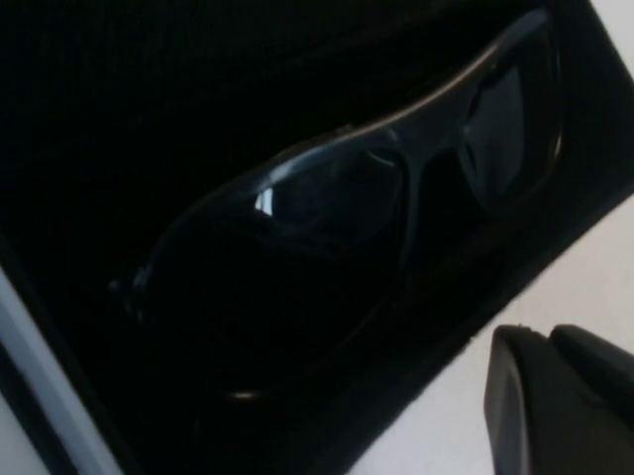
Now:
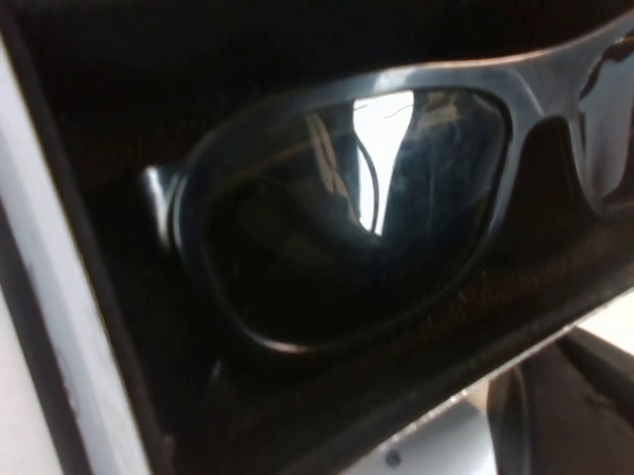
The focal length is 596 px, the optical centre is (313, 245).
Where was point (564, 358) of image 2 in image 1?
on the gripper
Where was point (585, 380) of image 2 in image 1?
on the gripper
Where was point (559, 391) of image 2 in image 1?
on the gripper
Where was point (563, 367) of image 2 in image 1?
on the gripper
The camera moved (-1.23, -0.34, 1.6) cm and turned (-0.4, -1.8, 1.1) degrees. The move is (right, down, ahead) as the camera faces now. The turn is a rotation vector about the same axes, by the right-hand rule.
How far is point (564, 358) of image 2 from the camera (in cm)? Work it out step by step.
Match in image 1: it moves with the camera, so can't triangulate
Depth by eye ≈ 9.6 cm
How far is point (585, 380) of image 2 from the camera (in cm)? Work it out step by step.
Match in image 1: it moves with the camera, so can't triangulate
Depth by eye ≈ 8.9 cm
